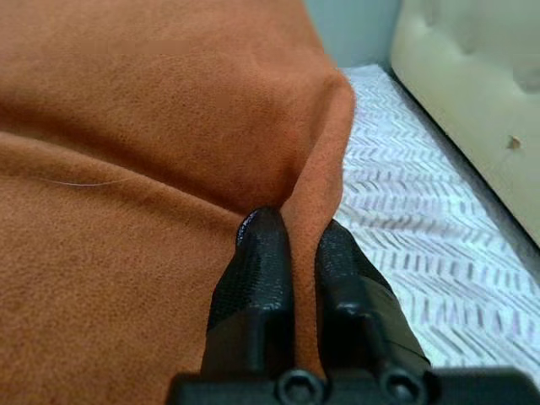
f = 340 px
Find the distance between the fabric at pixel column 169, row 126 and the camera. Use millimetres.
Somewhere near 94 mm.
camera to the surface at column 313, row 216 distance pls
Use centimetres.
It's about 7.6 cm away.
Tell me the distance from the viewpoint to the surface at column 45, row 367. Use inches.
2.8 in, roughly.
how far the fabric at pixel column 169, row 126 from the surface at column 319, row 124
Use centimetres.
It comes to 4.2 cm.
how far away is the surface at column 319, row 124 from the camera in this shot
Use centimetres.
It's roughly 9.8 cm from the lens.
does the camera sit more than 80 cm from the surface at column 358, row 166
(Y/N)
N
